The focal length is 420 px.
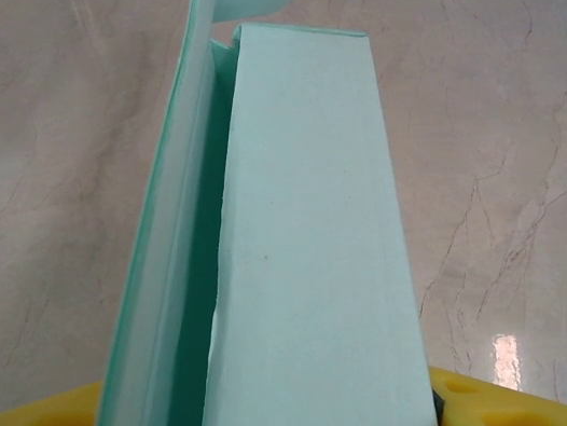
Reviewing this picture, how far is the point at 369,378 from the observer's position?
67mm

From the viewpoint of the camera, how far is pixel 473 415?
6.6 cm

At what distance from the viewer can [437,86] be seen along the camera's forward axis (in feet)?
0.924

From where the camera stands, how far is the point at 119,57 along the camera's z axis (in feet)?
0.958

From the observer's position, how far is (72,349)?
0.171m

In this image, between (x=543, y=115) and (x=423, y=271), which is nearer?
(x=423, y=271)

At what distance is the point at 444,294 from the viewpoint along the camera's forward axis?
19.0 centimetres

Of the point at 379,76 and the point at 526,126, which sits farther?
the point at 379,76

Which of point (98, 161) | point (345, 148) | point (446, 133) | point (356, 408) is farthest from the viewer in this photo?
point (446, 133)

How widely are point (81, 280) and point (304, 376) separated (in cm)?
15.6

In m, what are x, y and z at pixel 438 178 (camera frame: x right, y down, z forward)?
(0.085, -0.019, 0.233)

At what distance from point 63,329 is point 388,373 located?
0.513 ft

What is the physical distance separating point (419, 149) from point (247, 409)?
8.38 inches

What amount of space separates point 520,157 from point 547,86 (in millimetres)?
79

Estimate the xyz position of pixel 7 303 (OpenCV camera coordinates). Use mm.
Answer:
(-121, 40, 183)

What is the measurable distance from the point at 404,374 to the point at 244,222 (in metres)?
0.039

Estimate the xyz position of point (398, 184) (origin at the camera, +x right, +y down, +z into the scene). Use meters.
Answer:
(0.062, -0.015, 0.229)

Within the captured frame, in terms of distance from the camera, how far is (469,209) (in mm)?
221

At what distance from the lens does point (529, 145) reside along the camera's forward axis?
25.1 centimetres

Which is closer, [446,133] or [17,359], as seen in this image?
[17,359]

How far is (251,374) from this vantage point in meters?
0.065

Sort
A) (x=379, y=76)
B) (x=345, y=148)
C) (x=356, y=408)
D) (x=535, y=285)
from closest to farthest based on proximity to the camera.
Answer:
(x=356, y=408) < (x=345, y=148) < (x=535, y=285) < (x=379, y=76)

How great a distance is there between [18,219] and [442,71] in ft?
0.896
